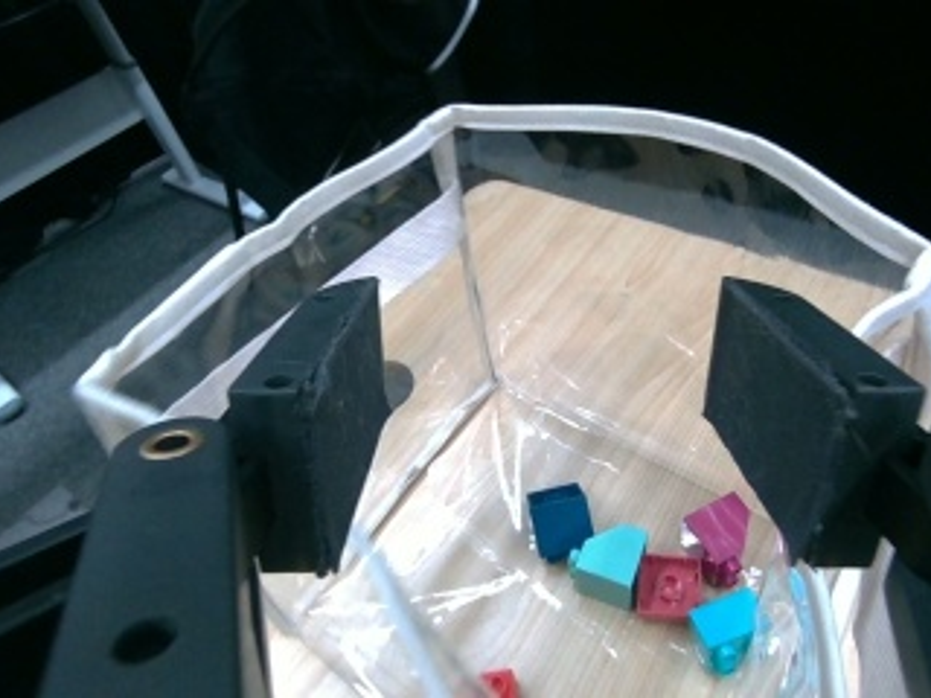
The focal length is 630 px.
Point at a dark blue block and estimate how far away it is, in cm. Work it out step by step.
Location: (560, 519)
Opposite edges: (533, 529), (589, 515)
Span in the image = √((589 − 533)² + (529 − 515)²) = 58 px
True span ≈ 3.2 cm
Depth = focal length × true span ÷ span in the image = 630 × 3.2 ÷ 58 = 34.8 cm
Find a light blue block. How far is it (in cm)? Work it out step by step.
Location: (603, 562)
Opposite edges: (598, 596), (614, 528)
Span in the image = √((614 − 598)² + (596 − 528)²) = 70 px
True span ≈ 3.6 cm
Depth = focal length × true span ÷ span in the image = 630 × 3.6 ÷ 70 = 32.4 cm
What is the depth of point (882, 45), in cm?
84.5
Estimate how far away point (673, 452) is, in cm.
39.0
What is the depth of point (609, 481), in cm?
38.3
